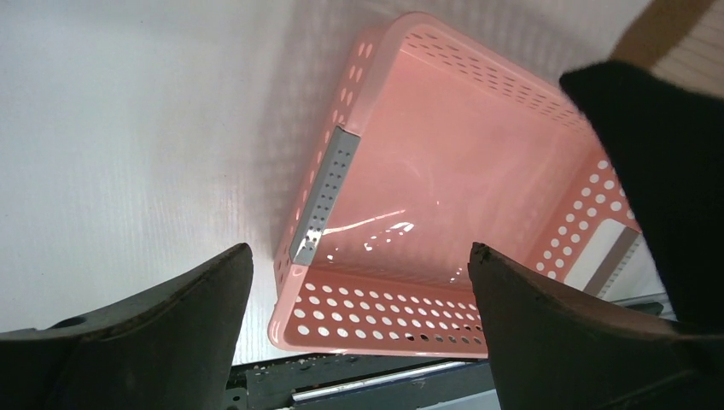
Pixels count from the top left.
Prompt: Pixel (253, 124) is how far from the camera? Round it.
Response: 25 cm.

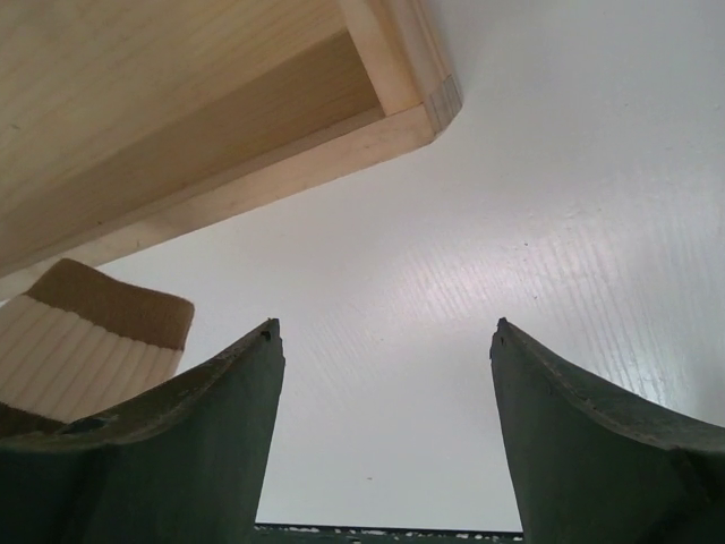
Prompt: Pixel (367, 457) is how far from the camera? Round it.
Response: 39 cm.

